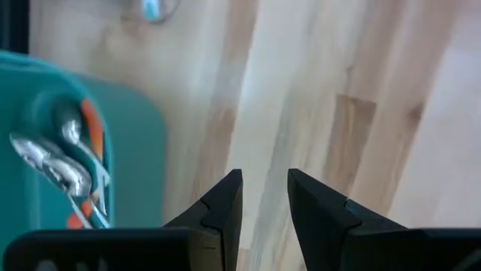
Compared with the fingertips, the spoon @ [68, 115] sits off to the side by nineteen centimetres left.
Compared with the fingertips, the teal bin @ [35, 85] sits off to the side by twenty-one centimetres left.
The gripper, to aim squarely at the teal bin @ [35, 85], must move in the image up.
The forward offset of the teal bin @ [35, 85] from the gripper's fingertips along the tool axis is fourteen centimetres.
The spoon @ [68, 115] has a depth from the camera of twenty-five centimetres.
